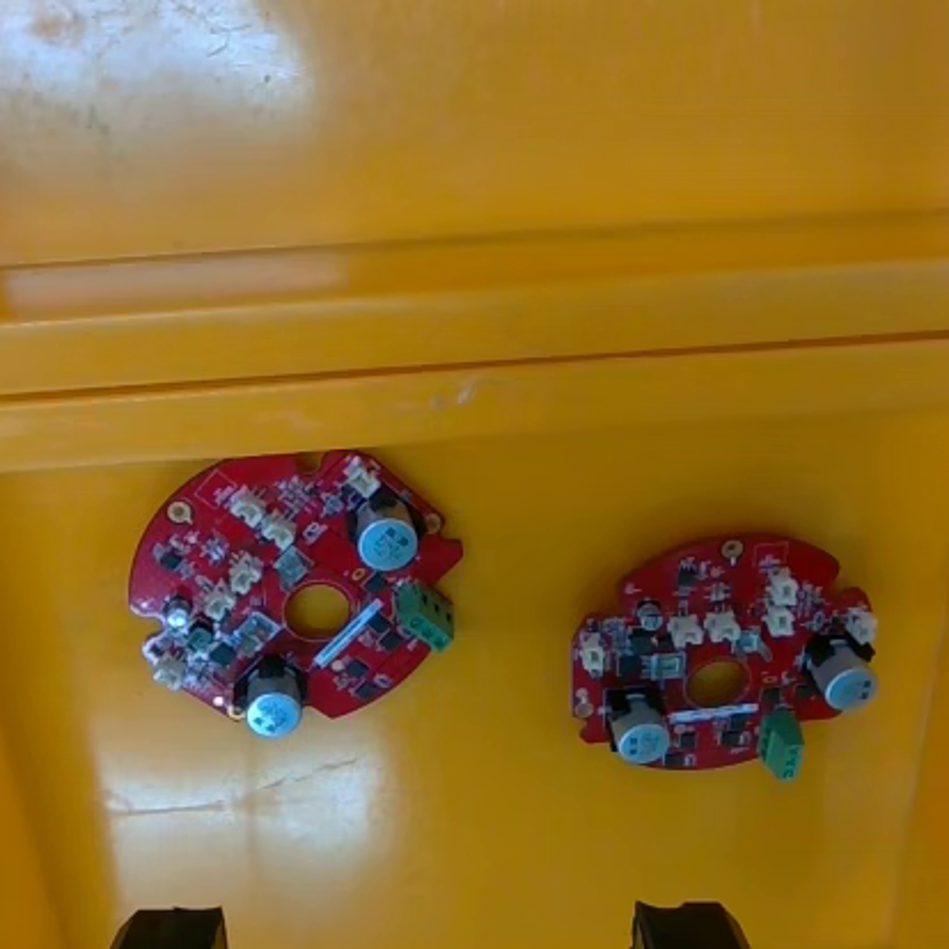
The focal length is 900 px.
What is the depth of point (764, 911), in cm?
32.8
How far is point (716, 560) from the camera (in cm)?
25.8
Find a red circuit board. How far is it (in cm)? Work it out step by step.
Pixel: (195, 544)
Edge pixels: (131, 584), (434, 584)
Apparent size = 434 − 131 = 303 px
Actual size ≈ 8.6 cm
Depth = focal length × actual size ÷ apparent size = 900 × 8.6 ÷ 303 = 25.5 cm
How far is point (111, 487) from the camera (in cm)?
25.3
